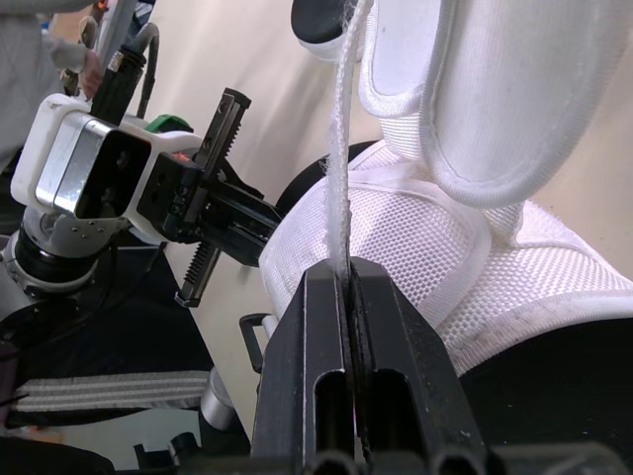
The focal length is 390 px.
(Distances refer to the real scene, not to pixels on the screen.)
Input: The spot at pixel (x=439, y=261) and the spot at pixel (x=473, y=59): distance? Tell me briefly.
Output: Straight line: 0.052 meters.
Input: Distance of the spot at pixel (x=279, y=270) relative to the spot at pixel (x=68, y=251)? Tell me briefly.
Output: Around 0.213 meters.
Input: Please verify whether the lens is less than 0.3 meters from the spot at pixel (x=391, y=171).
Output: yes
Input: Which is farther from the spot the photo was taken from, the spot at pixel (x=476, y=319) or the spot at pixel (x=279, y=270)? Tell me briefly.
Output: The spot at pixel (x=279, y=270) is further.
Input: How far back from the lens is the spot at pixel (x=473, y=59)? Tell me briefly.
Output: I'd say 0.085 meters.
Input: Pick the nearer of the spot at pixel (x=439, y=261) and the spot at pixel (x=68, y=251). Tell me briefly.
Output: It looks like the spot at pixel (x=439, y=261) is nearer.
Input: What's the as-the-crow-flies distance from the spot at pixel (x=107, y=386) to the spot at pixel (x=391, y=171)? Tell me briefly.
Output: They're about 0.660 meters apart.
